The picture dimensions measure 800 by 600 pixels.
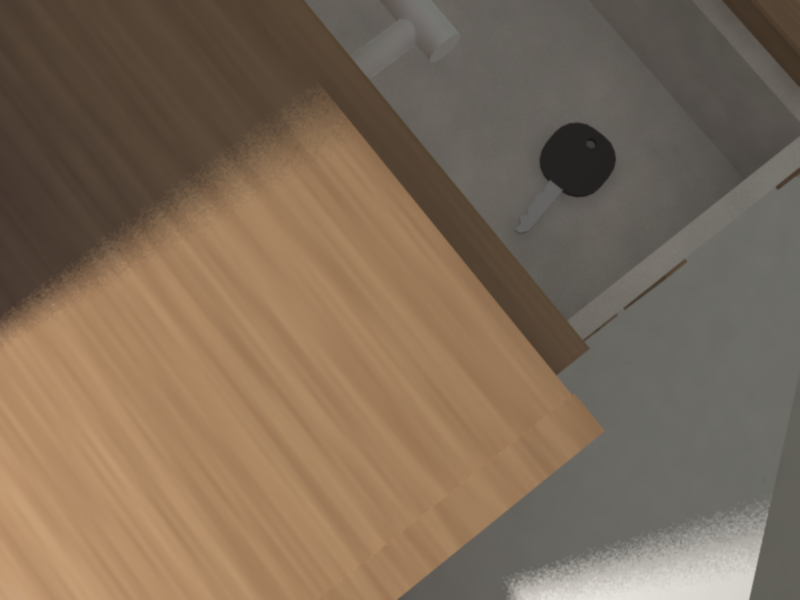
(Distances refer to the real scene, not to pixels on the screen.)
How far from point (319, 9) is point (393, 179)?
0.22 meters

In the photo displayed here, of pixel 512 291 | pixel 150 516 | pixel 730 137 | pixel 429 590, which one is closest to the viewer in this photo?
pixel 150 516

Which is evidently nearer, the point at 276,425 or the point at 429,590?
the point at 276,425

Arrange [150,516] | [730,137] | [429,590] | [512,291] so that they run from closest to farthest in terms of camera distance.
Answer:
[150,516] < [512,291] < [730,137] < [429,590]

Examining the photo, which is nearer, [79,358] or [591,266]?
[79,358]

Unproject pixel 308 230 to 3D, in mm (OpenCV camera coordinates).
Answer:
(-20, -15, 228)

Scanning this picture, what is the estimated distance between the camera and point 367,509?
0.717 feet

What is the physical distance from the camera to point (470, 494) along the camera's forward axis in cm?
21.9

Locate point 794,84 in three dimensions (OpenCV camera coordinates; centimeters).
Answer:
(13.3, -7.3, 35.9)

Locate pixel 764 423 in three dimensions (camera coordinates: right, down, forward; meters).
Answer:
(0.236, 0.080, 0.691)

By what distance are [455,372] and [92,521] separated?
8.1 centimetres

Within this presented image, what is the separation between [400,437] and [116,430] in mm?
59

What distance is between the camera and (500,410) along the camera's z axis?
222mm

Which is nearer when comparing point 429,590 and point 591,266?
point 591,266

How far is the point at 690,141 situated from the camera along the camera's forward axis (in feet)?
1.38

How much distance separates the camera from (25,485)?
219 mm

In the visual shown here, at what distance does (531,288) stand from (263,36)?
0.268 ft

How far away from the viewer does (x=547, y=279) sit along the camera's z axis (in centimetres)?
41.1

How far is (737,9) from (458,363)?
0.20 m

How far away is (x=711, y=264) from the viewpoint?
708mm

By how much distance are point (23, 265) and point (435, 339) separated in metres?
0.09

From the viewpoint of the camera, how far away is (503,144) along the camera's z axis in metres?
0.42

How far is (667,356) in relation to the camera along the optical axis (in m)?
0.70
